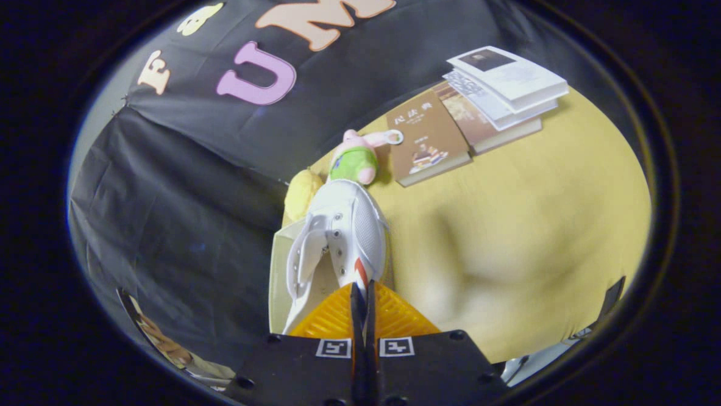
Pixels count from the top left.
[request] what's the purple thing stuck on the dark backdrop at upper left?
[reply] It's a letter U.
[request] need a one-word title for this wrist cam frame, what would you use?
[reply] Tabletop
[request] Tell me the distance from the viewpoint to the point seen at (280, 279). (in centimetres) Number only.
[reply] 36.8
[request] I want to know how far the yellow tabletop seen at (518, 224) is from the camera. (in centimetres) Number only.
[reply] 23.6
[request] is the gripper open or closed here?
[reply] It looks closed, with the fingers together at the bottom center.
